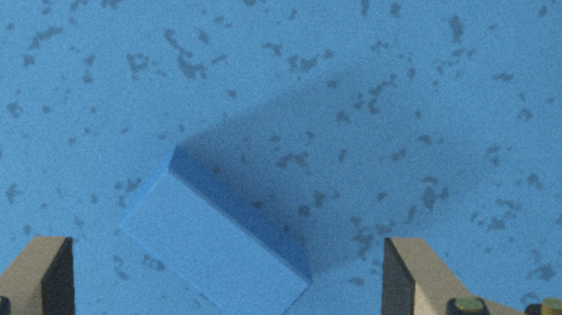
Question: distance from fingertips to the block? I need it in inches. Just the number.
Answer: 3.0

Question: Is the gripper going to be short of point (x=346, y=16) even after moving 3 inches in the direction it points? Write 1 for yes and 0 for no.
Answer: 1

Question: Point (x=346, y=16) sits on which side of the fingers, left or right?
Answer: right

